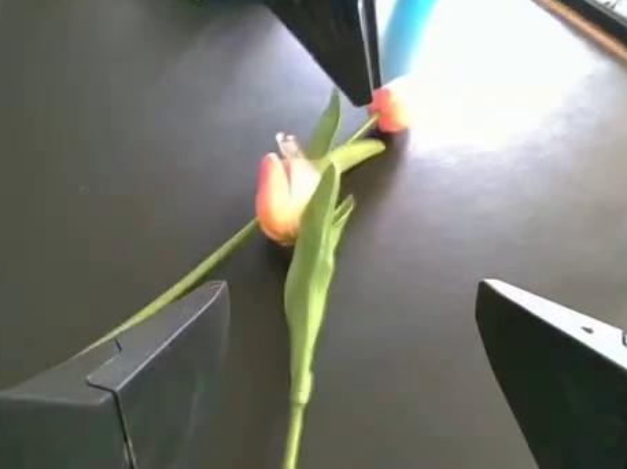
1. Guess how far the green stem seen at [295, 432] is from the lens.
~18.0 centimeters
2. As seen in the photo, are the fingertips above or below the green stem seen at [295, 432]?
above
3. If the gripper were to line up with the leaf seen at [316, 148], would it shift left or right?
left
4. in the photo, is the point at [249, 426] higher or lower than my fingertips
lower
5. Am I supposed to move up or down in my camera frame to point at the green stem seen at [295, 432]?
down
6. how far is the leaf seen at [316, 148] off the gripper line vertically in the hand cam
up 0.1 centimeters
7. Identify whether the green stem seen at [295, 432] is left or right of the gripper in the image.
left
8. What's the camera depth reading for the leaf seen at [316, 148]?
~27.6 centimeters
